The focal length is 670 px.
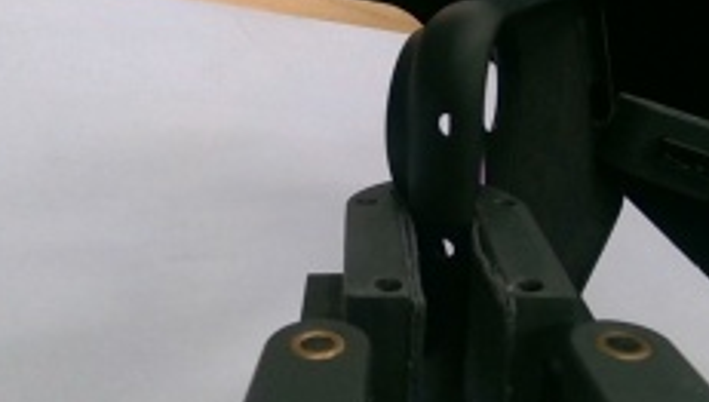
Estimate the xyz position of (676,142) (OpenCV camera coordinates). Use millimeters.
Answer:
(104, -19, 212)

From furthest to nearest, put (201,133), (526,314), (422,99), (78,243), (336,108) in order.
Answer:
1. (336,108)
2. (201,133)
3. (78,243)
4. (422,99)
5. (526,314)

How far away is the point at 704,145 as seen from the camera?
8.22 inches

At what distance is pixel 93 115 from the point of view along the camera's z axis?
307 mm

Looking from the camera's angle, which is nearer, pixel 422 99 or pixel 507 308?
pixel 507 308

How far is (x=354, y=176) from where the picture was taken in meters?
0.363

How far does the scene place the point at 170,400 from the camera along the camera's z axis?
218 mm

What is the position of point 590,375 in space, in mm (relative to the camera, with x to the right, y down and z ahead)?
(23, 17, 65)

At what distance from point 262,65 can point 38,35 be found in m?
0.127

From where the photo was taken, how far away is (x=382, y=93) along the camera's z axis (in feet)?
1.483

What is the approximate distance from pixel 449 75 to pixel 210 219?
0.688 ft

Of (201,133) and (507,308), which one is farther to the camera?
(201,133)

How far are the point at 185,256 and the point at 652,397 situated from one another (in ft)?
0.744

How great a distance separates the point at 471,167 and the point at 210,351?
16.7cm

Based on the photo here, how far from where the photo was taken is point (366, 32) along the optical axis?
0.518 meters

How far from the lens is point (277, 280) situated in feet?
0.920

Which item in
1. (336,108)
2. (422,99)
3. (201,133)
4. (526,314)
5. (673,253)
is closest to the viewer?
(526,314)

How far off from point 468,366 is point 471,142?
3.2cm

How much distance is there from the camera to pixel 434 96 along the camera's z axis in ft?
0.318

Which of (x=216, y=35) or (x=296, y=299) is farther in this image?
(x=216, y=35)

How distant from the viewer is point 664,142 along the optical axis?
0.214 meters

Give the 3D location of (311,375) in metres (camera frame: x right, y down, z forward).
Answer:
(-0.004, 0.018, 0.067)

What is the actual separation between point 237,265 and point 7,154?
0.101 meters
